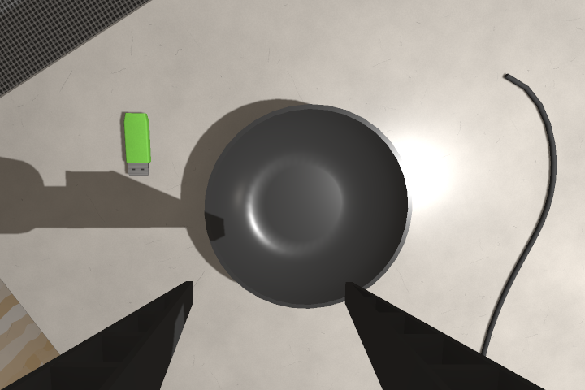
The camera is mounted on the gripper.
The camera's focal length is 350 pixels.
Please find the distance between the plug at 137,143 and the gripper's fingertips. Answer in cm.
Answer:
around 15.0 cm
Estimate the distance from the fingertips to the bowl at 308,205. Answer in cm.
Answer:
around 11.4 cm
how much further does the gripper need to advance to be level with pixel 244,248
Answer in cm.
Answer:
around 9.9 cm
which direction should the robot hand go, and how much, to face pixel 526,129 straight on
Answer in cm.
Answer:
19.2 cm to the right, 7.9 cm up
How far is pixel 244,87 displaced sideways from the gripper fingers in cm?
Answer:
1.6 cm to the left
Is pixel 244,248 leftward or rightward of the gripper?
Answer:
left
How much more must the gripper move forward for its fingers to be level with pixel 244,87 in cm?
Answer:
around 10.5 cm
